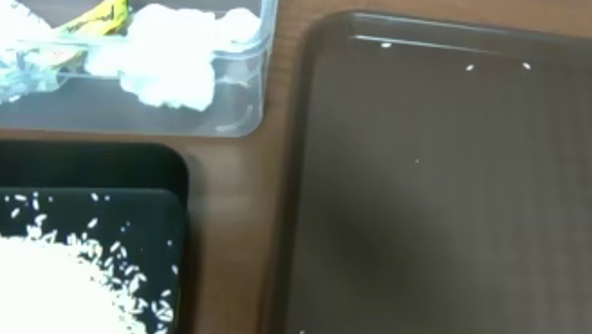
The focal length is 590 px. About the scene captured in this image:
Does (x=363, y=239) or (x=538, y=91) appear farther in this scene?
(x=538, y=91)

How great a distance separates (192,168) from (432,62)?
0.642 ft

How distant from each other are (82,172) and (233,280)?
11.7cm

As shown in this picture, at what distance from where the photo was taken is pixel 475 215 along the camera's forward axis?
1.242 ft

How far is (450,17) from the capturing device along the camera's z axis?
473 millimetres

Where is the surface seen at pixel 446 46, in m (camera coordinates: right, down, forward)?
(0.119, -0.095, 0.455)

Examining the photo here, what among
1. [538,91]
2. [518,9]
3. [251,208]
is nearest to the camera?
[251,208]

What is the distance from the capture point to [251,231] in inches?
14.85

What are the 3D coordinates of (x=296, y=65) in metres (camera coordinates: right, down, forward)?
(0.003, -0.074, 0.442)

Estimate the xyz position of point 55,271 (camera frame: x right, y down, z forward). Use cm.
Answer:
(-13.6, 6.1, 36.1)

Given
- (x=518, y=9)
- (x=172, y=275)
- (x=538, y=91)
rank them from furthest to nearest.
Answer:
(x=518, y=9), (x=538, y=91), (x=172, y=275)

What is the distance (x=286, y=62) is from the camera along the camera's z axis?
1.469 ft

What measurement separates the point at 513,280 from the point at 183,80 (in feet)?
0.778

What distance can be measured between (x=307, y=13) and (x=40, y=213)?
0.239m

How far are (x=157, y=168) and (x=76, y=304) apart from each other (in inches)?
3.64

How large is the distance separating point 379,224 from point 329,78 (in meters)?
0.123

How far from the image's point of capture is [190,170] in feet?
1.313

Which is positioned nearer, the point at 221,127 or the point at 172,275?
the point at 172,275

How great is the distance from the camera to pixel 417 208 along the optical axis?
1.254 feet

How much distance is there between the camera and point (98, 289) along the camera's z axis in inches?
13.96

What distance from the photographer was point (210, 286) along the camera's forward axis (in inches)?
14.15

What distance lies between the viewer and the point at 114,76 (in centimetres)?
37.0
